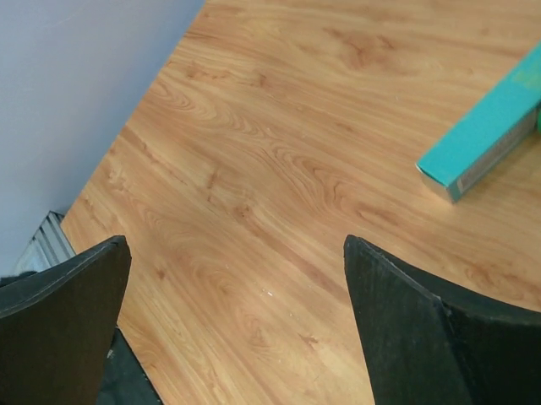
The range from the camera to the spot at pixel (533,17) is 41.4 centimetres.
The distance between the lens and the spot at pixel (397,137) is 44.4 centimetres.
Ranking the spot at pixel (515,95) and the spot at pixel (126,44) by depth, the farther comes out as the spot at pixel (126,44).
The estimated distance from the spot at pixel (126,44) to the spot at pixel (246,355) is 66.1 centimetres.
